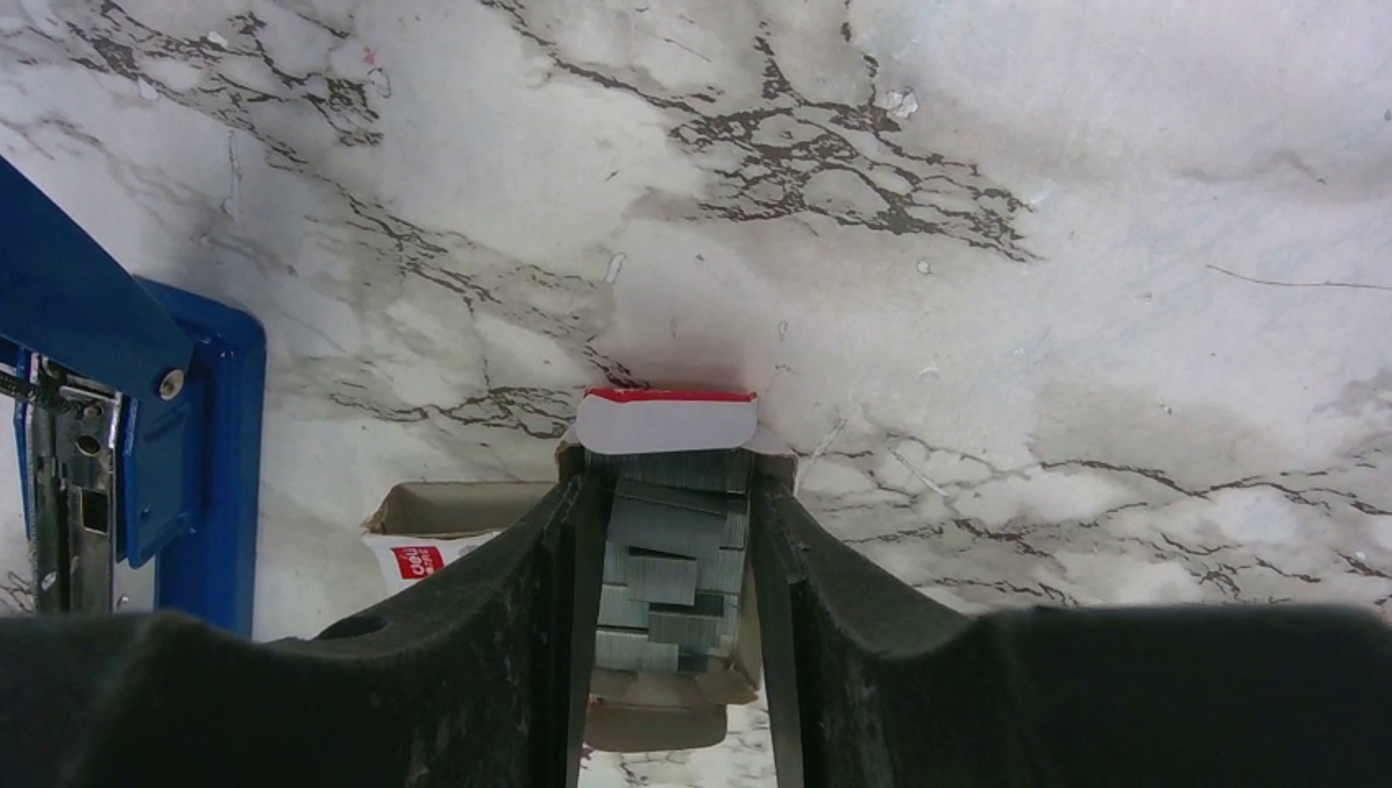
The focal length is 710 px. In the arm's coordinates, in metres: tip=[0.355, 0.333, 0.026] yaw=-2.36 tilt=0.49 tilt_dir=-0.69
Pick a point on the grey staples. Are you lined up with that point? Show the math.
Grey staples: pixel (677, 544)
Going straight down, the gripper lands at: (675, 485)
Offset right in the picture ≈ 0.000 m
Offset up in the picture ≈ -0.014 m
Picture right, in the arm's axes = (cos(yaw), sin(yaw)) = (cos(-2.36), sin(-2.36)) = (-0.710, -0.704)
Picture up, in the arm's axes = (-sin(yaw), cos(yaw)) = (0.704, -0.710)
Move = offset right × picture right + offset up × picture up = 0.000 × (-0.710, -0.704) + (-0.014) × (0.704, -0.710) = (-0.010, 0.010) m
New position = tip + move = (0.355, 0.333) + (-0.010, 0.010) = (0.345, 0.343) m
Distance to move = √((-0.010)² + 0.010²) = 0.014 m
Lined up (within 0.02 m)? 0.014 < 0.02, so yes
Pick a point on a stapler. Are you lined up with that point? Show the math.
Stapler: pixel (99, 427)
Going straight down, the gripper lands at: (675, 485)
Offset right in the picture ≈ -0.102 m
Offset up in the picture ≈ 0.022 m
Picture right, in the arm's axes = (cos(yaw), sin(yaw)) = (cos(-2.36), sin(-2.36)) = (-0.710, -0.704)
Picture up, in the arm's axes = (-sin(yaw), cos(yaw)) = (0.704, -0.710)
Move = offset right × picture right + offset up × picture up = -0.102 × (-0.710, -0.704) + 0.022 × (0.704, -0.710) = (0.088, 0.056) m
New position = tip + move = (0.355, 0.333) + (0.088, 0.056) = (0.443, 0.389) m
Distance to move = √(0.088² + 0.056²) = 0.104 m
Lined up (within 0.02 m)? 0.104 ≥ 0.02, so no
